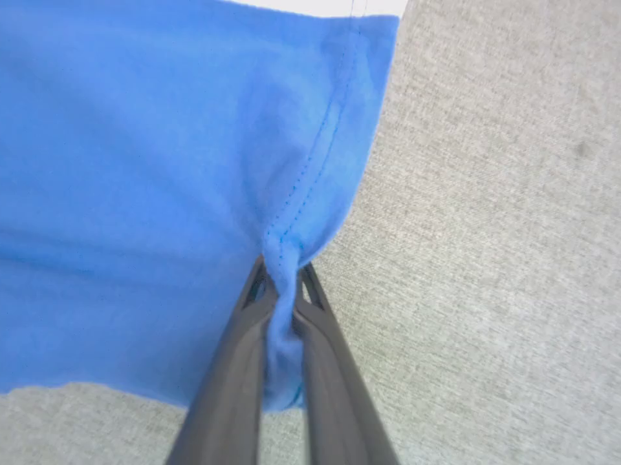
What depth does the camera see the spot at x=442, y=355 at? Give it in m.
0.128 m, roughly.
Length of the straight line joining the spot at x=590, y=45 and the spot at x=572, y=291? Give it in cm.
Close to 11.5 cm.
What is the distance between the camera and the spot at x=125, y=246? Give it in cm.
Close to 10.2 cm.
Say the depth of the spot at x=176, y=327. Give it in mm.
That's 103 mm.
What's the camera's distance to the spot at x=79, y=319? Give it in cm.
That's 9.9 cm.
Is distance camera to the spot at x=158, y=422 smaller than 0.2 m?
yes
